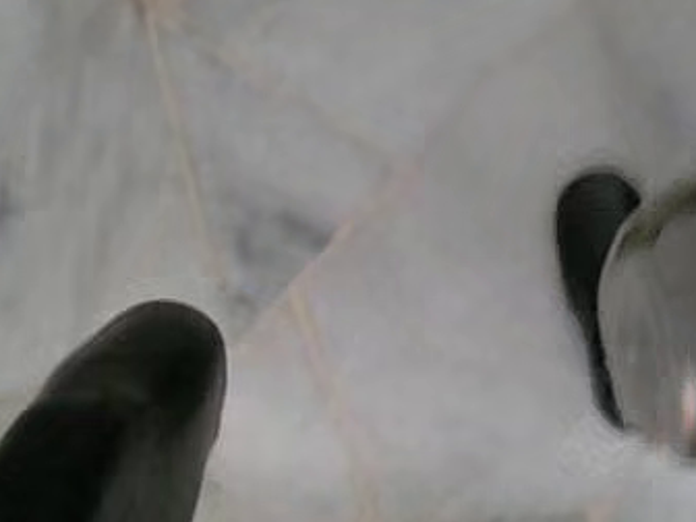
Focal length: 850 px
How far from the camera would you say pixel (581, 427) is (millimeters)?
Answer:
Approximately 614 millimeters
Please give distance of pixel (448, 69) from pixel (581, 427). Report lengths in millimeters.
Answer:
Approximately 281 millimeters
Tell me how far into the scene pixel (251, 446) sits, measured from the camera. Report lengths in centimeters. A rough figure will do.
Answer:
Approximately 67 centimeters
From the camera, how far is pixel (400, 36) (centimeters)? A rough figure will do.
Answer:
Approximately 61 centimeters
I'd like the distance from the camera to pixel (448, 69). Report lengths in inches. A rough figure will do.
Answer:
Approximately 24 inches
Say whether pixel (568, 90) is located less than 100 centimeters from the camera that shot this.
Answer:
Yep
